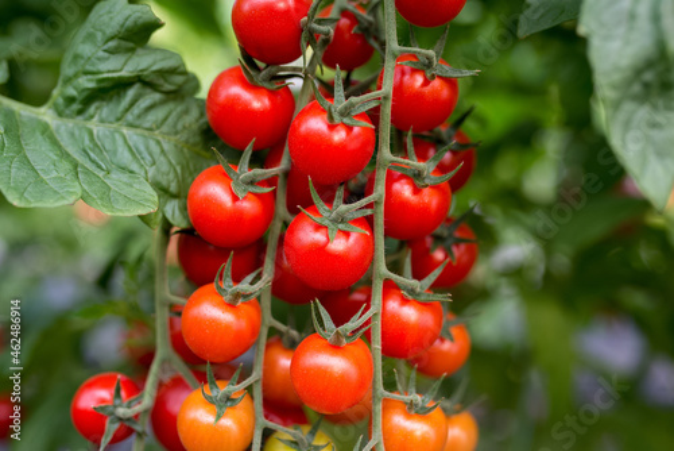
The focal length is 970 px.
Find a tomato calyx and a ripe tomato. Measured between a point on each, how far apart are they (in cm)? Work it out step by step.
Tomato calyx: pixel (433, 60), depth ≈ 31.9 cm
Ripe tomato: pixel (328, 254), depth ≈ 31.1 cm
Gap in the image plane ≈ 7.2 cm
Depth gap = 31.9 - 31.1 = 0.8 cm
Straight-line distance = sqrt(gap in the image plane^2 + depth gap^2) = sqrt(7.2^2 + 0.8^2) = 7.2 cm
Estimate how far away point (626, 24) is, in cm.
28.4
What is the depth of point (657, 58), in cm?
28.3
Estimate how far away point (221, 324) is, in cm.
32.5
